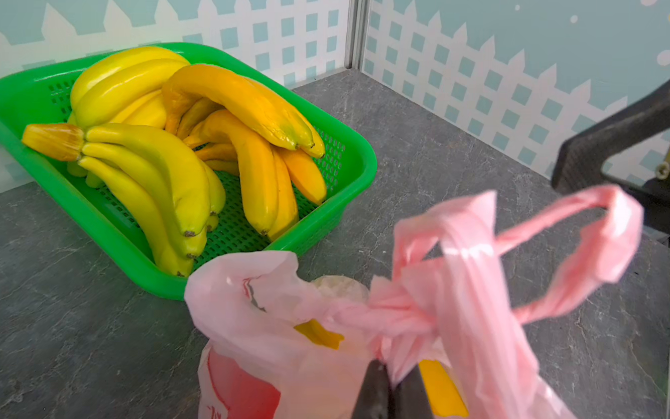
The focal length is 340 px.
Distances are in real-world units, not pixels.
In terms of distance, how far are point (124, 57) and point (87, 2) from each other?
0.080m

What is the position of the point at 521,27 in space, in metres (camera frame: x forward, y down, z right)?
(0.534, -0.297, 0.325)

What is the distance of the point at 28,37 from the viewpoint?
1.432 feet

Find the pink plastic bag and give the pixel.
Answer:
[494, 386]

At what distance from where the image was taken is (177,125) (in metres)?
0.463

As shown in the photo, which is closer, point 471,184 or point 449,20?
point 471,184

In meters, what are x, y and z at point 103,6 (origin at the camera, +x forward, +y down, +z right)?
(0.466, -0.234, -0.276)

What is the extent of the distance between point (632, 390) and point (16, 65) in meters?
0.758

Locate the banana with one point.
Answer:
(444, 390)

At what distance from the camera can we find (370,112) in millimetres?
657

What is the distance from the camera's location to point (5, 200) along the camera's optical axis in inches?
17.41

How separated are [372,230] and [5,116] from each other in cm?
39.8

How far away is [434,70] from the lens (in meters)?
0.692

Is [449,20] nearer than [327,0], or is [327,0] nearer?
[449,20]

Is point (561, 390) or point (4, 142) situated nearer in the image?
point (561, 390)

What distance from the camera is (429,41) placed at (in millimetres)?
673

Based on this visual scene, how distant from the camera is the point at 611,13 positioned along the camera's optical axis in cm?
43.6

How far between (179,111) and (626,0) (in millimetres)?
625

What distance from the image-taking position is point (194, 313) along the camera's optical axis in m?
0.163
